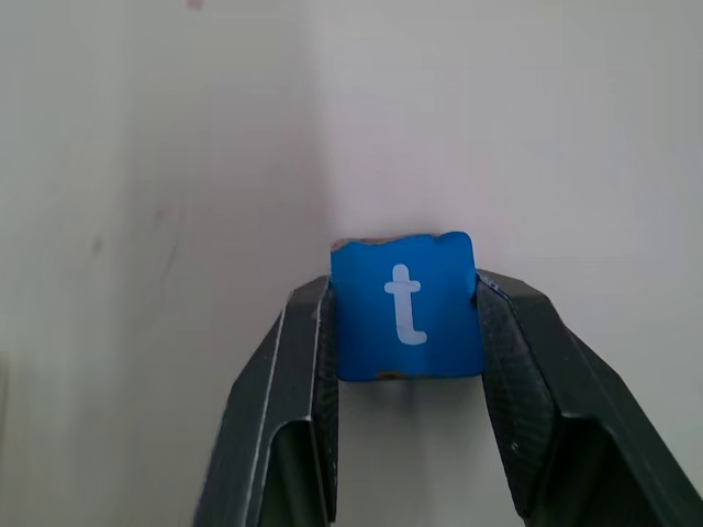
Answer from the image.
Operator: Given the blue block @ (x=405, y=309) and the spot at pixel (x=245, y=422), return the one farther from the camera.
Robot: blue block @ (x=405, y=309)
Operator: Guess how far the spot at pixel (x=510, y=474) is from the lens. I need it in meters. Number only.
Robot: 0.076
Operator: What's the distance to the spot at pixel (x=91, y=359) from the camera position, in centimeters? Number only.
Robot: 10.1
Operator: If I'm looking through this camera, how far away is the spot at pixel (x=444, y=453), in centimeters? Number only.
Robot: 8.7
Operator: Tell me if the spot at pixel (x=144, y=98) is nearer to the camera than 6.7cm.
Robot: no
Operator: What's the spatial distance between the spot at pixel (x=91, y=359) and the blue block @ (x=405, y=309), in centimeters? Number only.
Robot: 7.5
